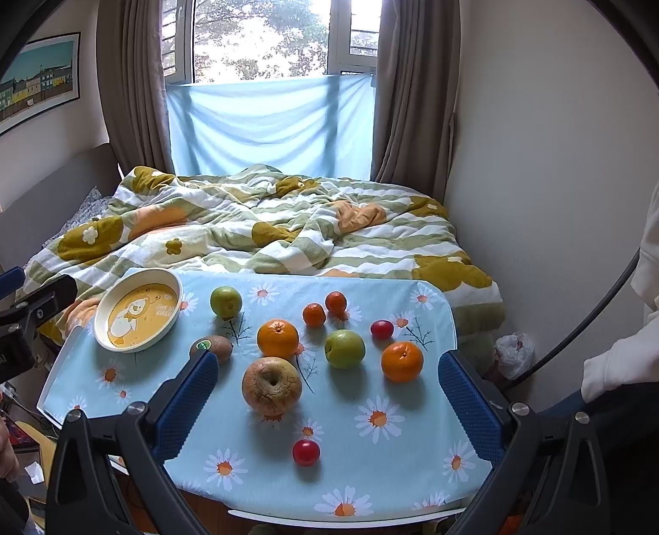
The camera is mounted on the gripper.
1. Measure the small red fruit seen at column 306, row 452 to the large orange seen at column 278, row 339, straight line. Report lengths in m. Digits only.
0.150
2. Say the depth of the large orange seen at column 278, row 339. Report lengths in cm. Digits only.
32.9
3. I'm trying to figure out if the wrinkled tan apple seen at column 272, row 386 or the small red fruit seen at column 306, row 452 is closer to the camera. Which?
small red fruit
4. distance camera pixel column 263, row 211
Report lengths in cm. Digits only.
108.9
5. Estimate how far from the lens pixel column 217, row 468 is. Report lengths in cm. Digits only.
21.9
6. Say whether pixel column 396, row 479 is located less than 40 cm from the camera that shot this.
yes
